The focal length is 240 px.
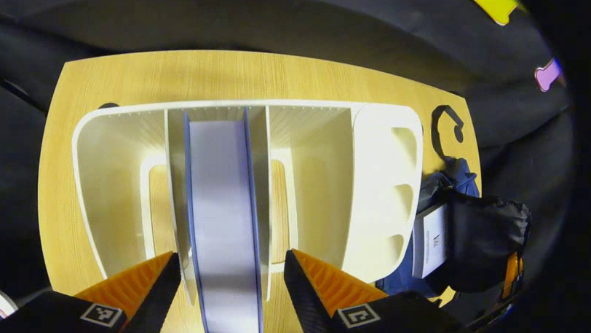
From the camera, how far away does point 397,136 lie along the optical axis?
24.2cm

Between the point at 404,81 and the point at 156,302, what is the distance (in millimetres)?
647

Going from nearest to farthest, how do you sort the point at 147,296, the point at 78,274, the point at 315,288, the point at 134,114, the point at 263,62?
the point at 147,296 < the point at 315,288 < the point at 134,114 < the point at 78,274 < the point at 263,62

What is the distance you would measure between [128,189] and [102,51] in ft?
1.048

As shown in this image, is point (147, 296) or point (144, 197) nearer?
point (147, 296)

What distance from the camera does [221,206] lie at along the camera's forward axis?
114 millimetres

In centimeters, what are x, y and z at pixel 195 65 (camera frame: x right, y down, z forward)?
(-16.7, -20.4, 34.3)

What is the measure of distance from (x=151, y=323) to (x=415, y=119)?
301 mm

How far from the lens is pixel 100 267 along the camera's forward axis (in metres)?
0.136

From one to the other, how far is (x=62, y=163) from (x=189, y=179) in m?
0.333

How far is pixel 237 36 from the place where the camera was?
31.8 centimetres

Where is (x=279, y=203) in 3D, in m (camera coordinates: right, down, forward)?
(-0.023, 0.065, 0.354)

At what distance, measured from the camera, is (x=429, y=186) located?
41.0 centimetres

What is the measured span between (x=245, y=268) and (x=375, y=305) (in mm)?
73

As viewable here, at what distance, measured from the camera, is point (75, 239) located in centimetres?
21.8

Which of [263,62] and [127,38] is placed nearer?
[127,38]

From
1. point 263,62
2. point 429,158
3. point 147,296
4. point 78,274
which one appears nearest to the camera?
point 147,296

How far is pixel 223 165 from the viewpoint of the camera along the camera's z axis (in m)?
0.116

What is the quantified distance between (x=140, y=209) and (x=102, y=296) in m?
0.244

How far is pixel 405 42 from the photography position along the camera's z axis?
0.340 metres

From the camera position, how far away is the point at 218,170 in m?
0.115

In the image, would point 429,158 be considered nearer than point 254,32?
No

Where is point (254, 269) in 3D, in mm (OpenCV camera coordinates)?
(-20, 65, 115)
